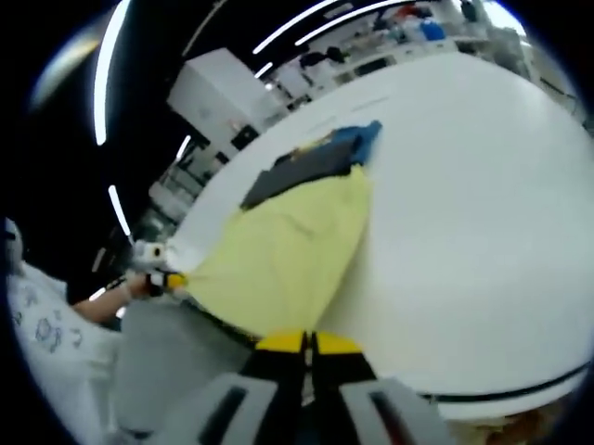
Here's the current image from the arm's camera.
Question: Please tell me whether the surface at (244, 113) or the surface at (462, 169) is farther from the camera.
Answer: The surface at (244, 113)

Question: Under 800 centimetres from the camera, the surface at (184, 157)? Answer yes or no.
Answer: Yes

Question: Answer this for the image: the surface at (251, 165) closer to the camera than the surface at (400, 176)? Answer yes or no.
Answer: No

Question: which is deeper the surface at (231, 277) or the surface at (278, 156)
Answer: The surface at (278, 156)

